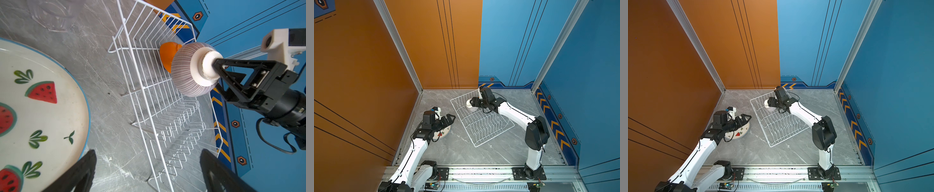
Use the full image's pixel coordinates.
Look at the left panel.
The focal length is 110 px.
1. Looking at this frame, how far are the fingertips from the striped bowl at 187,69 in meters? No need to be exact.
0.17 meters.
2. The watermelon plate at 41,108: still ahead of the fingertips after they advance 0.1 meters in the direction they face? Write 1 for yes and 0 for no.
0
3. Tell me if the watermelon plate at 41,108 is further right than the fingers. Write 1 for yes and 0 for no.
0
